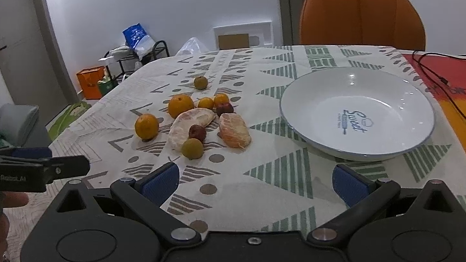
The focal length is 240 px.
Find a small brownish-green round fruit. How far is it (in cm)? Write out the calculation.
Pixel: (193, 148)
Endpoints: (192, 138), (192, 159)
Span in pixels = 159 - 138 = 21 px
Real span ≈ 2.6 cm
Depth = focal length * real span / span in pixels = 240 * 2.6 / 21 = 29.7 cm
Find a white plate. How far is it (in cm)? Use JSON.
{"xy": [353, 113], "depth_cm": 31.7}
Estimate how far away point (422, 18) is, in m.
1.088
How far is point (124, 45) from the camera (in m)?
1.862
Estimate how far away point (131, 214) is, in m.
0.065
